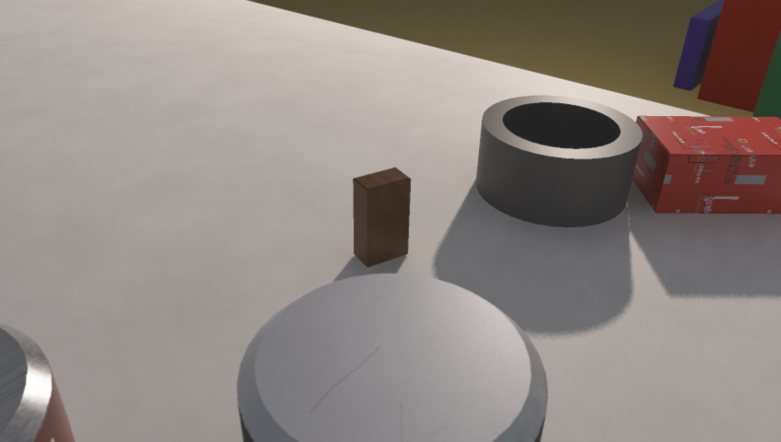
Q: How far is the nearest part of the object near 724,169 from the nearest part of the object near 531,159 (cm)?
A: 1
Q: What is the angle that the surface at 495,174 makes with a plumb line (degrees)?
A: 0
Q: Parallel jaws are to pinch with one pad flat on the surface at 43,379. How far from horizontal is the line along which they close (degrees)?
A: 45
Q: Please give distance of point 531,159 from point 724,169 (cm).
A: 13
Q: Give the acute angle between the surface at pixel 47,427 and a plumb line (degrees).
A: 1
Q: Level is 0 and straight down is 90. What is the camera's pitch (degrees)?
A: 32
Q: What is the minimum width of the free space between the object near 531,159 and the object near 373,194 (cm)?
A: 8
